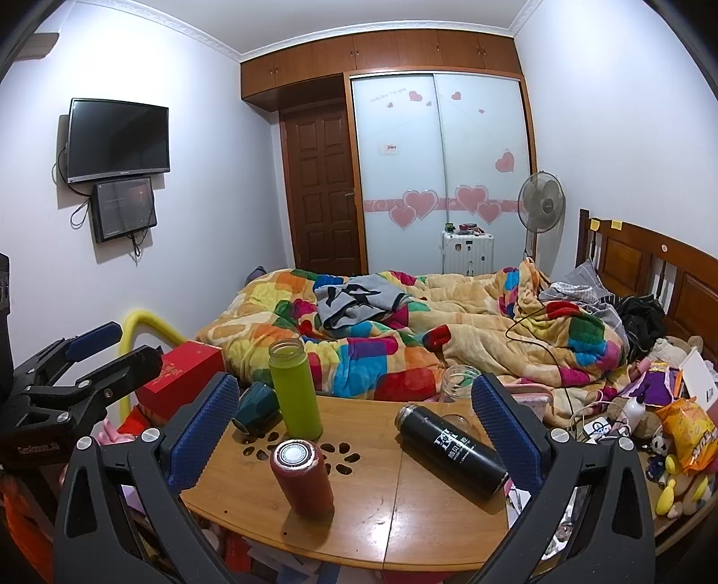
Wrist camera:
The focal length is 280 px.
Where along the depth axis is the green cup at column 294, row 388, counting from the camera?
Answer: ~0.399 metres.
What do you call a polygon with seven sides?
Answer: A heptagon
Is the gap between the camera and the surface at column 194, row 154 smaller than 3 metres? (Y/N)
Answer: Y.
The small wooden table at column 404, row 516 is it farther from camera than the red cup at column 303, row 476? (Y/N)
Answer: Y.
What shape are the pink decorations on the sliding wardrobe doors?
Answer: Heart-shaped
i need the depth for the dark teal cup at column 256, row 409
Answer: ~0.453 metres.
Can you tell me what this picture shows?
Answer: A robot gripper reaches over a wooden table with bottles and cups on it, in a cluttered bedroom with an unmade bed.
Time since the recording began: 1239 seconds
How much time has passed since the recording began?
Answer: 1239 seconds have passed since the recording began.
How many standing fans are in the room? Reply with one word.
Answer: One
